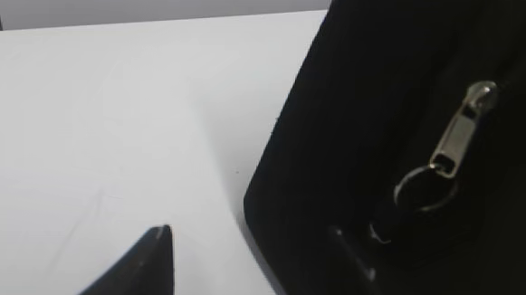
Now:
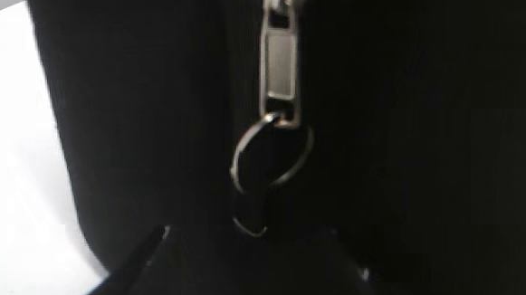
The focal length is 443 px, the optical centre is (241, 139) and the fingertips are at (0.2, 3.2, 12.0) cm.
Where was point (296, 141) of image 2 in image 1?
[443, 187]
